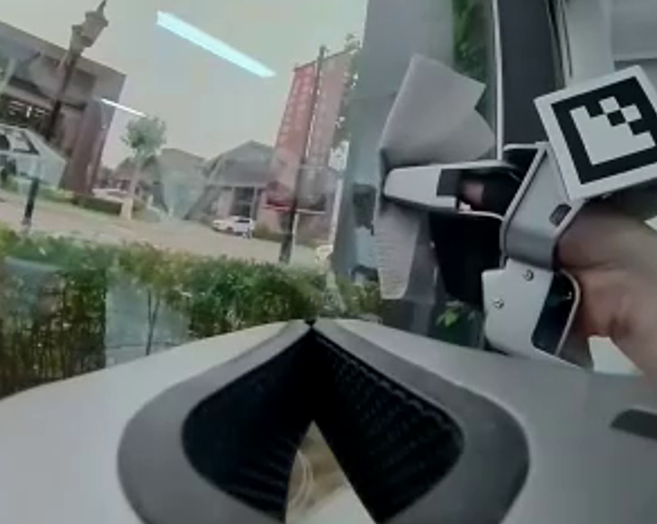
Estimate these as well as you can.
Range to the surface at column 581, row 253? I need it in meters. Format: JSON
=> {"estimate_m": 0.150}
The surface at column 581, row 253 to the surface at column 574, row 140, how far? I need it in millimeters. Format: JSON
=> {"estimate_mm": 55}
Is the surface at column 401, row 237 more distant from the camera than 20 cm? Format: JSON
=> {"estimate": true}
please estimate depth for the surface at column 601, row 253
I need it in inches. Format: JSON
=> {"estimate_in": 5.8}
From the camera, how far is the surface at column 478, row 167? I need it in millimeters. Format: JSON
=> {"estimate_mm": 190}
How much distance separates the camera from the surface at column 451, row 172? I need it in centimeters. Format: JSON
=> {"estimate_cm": 20.3}
